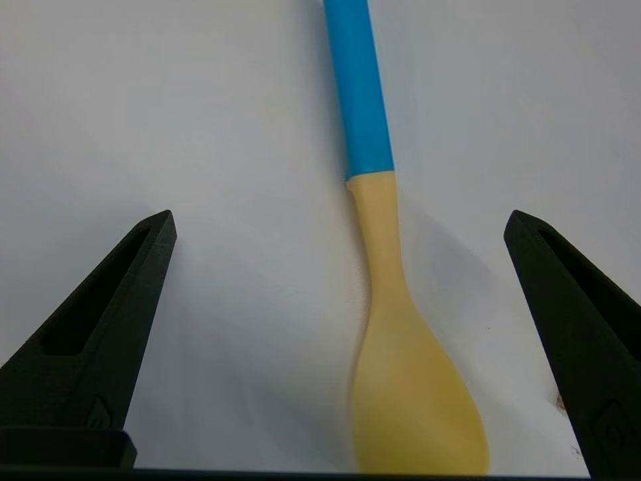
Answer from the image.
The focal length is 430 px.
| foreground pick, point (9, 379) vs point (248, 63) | Point (9, 379). |
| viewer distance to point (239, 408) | 137 mm. |
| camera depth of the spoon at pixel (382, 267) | 147 mm. |
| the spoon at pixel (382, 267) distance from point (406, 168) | 43 mm. |
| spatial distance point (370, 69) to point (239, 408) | 121 mm. |
